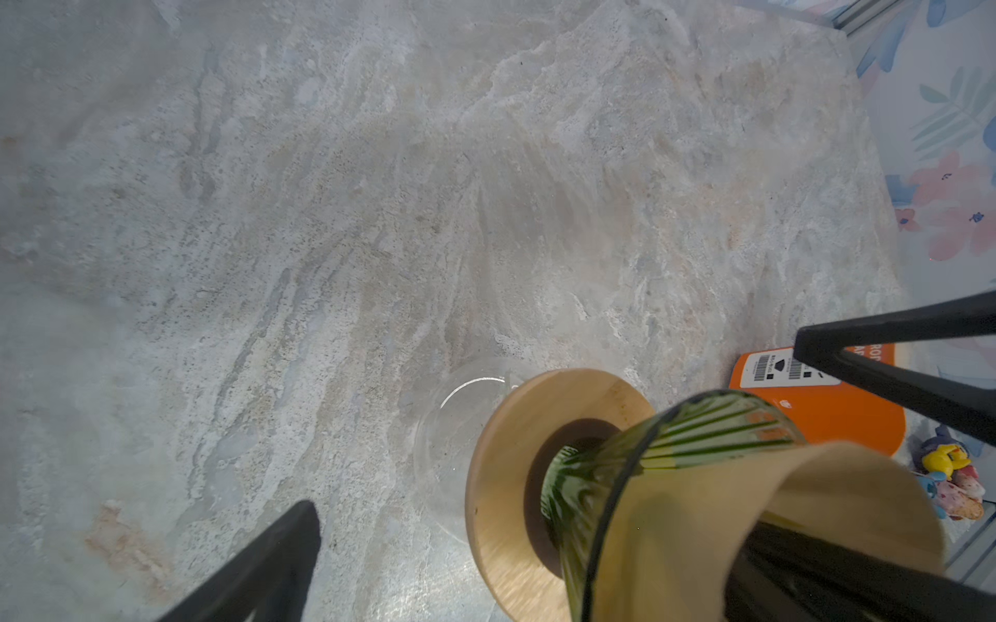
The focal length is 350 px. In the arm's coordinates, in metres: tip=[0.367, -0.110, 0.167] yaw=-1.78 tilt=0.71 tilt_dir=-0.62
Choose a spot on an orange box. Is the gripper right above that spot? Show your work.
Orange box: at (835, 411)
Going straight down, the gripper lands at: (412, 438)
Gap right in the image ≈ 0.328 m
Gap up in the image ≈ 0.011 m
Image right, in the arm's axes = (cos(yaw), sin(yaw)) = (cos(-1.78), sin(-1.78)) = (-0.208, -0.978)
Image up, in the arm's axes = (-sin(yaw), cos(yaw)) = (0.978, -0.208)
Move = gap right × image right + gap up × image up = 0.328 × (-0.208, -0.978) + 0.011 × (0.978, -0.208) = (-0.057, -0.323) m
New position = tip + move = (0.367, -0.110) + (-0.057, -0.323) = (0.310, -0.433) m
Distance to move = √((-0.057)² + (-0.323)²) = 0.328 m
Lined up (within 0.02 m)? 0.328 ≥ 0.02, so no
